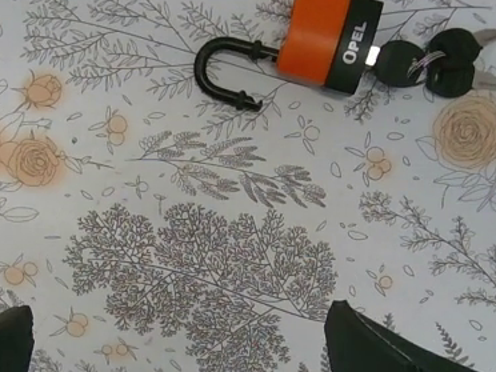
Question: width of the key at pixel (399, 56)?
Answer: approx. 0.024 m

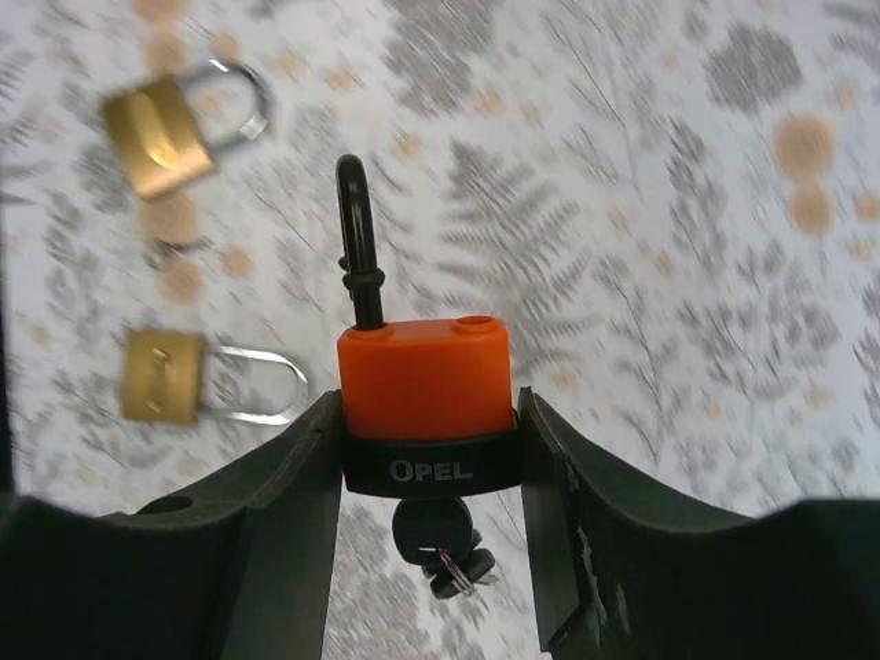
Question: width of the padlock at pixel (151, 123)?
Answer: approx. 0.065 m

